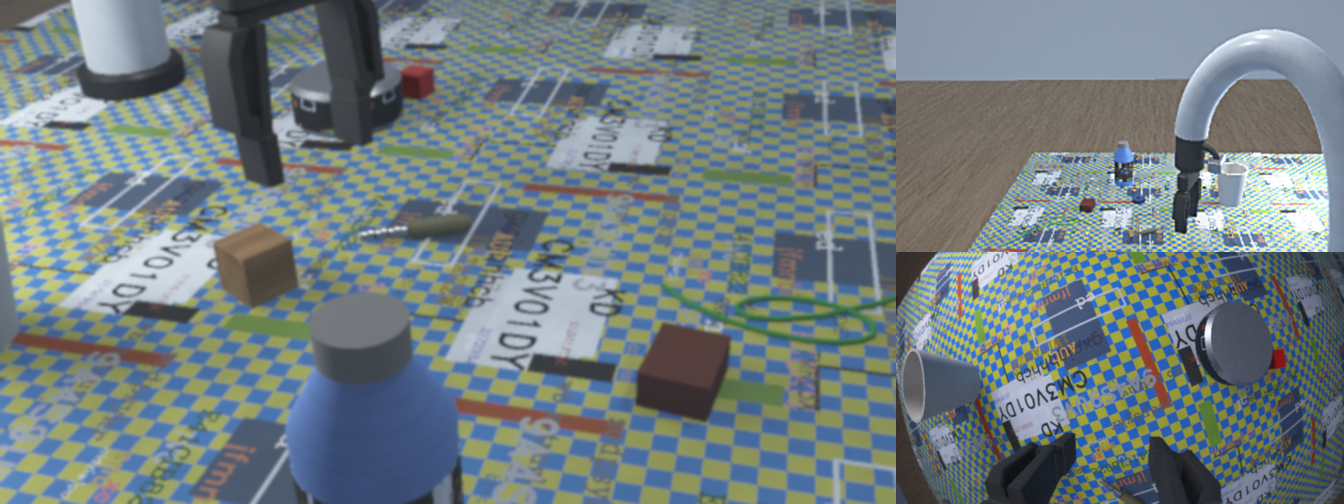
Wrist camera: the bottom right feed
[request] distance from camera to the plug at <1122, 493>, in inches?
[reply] The depth is 7 in.
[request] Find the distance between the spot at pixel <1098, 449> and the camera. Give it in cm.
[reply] It's 19 cm away.
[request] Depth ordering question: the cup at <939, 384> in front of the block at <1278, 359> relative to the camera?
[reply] yes
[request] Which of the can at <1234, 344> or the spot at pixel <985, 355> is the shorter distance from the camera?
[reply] Closer: the can at <1234, 344>
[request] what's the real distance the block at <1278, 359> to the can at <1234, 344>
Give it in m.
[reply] They're about 0.08 m apart.
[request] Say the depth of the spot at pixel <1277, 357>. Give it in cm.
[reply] Its depth is about 15 cm.
